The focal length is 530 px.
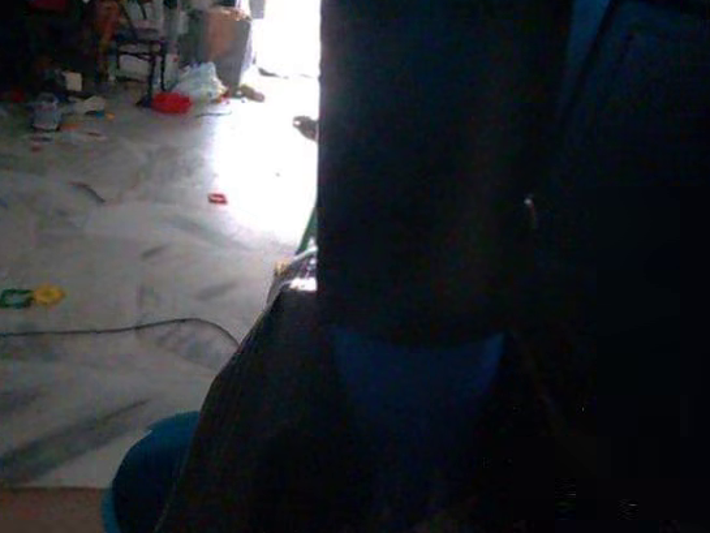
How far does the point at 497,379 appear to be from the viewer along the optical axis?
7.0cm

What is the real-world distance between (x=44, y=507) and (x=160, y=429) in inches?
12.45

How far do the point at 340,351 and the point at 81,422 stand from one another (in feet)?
3.852

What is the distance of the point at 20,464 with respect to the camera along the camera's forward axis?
95.5 cm

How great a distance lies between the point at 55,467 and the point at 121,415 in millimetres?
159

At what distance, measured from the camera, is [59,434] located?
3.368 ft

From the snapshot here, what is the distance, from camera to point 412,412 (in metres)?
0.065

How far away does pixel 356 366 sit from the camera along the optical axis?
64 mm

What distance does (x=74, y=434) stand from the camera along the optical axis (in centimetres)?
103.5

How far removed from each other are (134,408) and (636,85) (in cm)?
107.2

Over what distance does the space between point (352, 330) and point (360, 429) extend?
0.044 feet

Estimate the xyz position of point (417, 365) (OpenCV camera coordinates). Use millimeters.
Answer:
(7, 12, 63)

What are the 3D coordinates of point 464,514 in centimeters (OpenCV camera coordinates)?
(1.3, 3.0, 6.7)

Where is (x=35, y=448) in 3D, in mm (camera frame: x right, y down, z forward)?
(-591, 337, 990)

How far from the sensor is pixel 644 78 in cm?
62.7

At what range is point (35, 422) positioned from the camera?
1037mm

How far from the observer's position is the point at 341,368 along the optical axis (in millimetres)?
66
